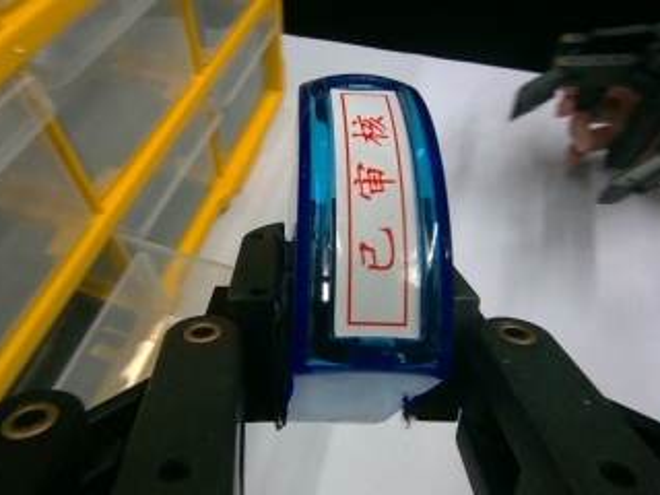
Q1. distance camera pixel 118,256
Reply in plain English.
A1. Roughly 0.232 metres.

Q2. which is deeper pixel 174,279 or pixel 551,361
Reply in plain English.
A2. It would be pixel 174,279.

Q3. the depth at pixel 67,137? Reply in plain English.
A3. That's 0.179 metres.

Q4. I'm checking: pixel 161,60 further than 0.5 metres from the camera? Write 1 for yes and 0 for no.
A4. 0

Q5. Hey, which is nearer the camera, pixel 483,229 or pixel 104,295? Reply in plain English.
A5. It looks like pixel 104,295 is nearer.

